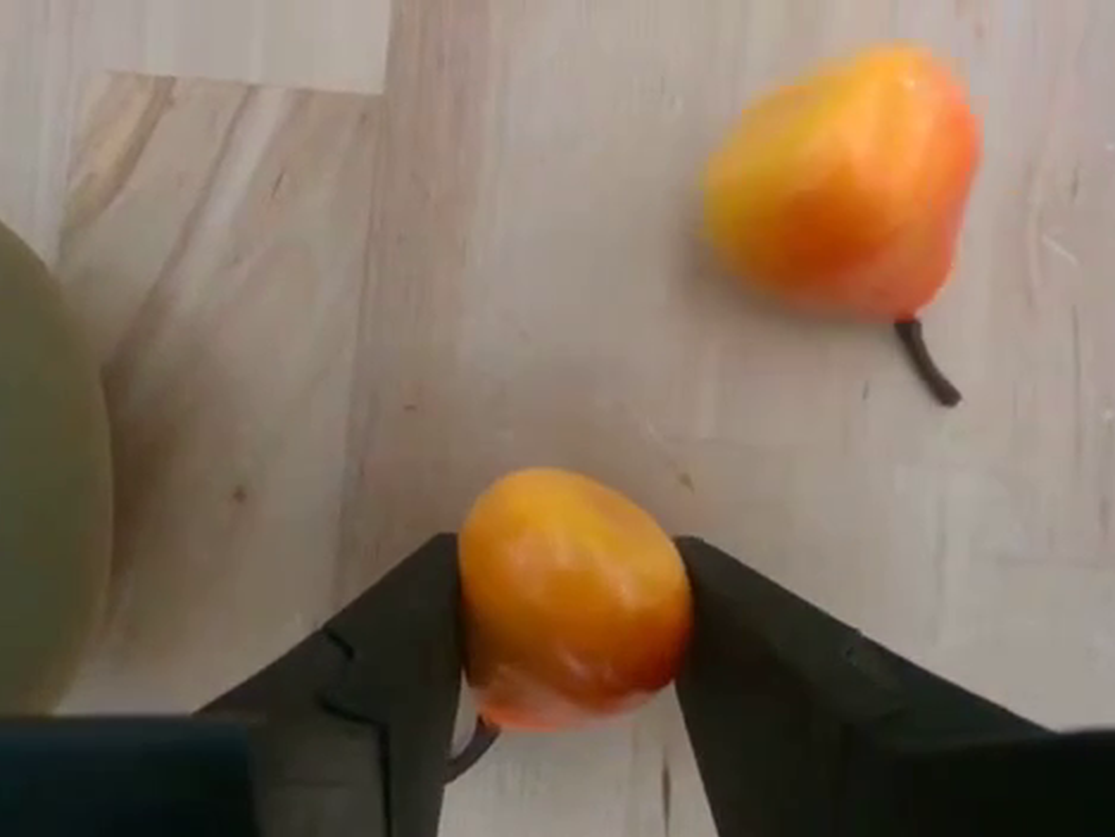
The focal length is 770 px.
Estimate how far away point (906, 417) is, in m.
0.113
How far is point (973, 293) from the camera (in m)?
0.113
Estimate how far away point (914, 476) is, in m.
0.113
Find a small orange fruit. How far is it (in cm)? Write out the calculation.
Position in the image: (571, 593)
Edges: (570, 471), (583, 721)
Size in pixels = sqrt((583 - 570)**2 + (721 - 471)**2) = 250 px
Physical size ~ 2.9 cm
Distance = focal length * physical size / size in pixels = 770 * 2.9 / 250 = 8.9 cm
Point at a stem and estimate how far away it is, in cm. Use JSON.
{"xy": [914, 348], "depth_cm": 11.3}
